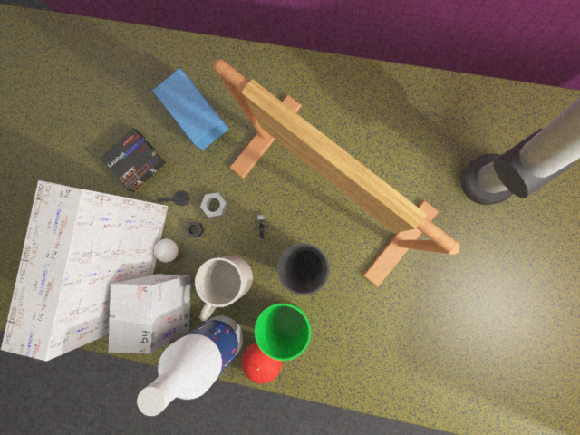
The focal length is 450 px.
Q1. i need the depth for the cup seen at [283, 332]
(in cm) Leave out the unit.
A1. 75.7

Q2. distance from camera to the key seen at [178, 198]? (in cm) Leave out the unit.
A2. 78.5

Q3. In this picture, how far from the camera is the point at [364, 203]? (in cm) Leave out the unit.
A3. 50.7

